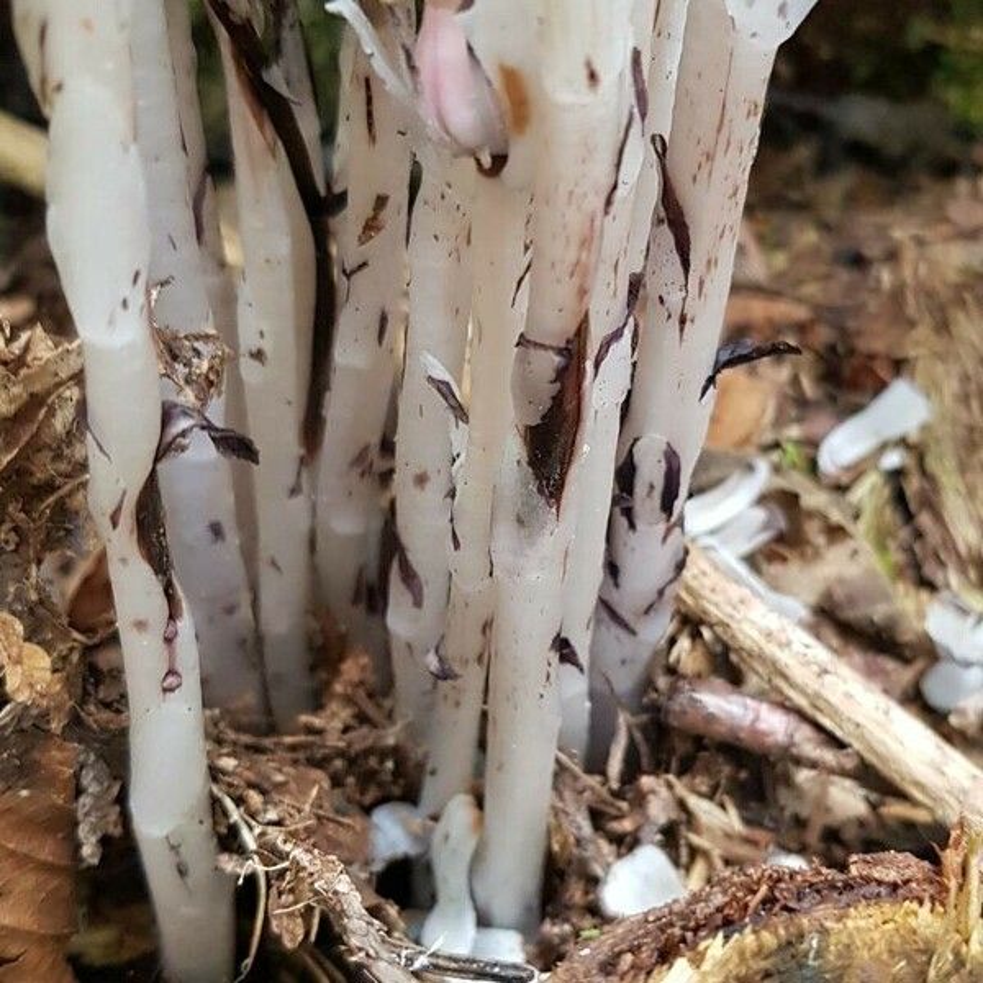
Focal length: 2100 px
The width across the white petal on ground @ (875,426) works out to 0.6 centimetres.
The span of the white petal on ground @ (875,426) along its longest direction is 1.8 centimetres.
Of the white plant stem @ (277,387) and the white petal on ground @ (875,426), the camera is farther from the white petal on ground.
